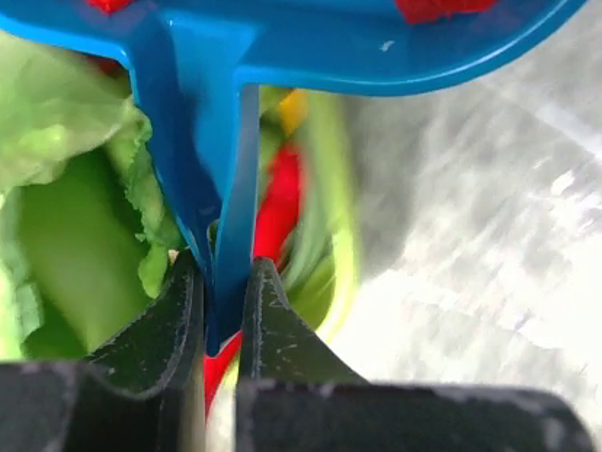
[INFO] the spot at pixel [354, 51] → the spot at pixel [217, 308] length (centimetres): 6.1
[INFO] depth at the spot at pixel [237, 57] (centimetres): 9.5
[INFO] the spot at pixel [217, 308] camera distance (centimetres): 12.2
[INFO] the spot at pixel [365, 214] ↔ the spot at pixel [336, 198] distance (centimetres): 8.1
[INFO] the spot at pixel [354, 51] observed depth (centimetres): 8.9
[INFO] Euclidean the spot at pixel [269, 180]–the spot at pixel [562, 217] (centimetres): 16.2
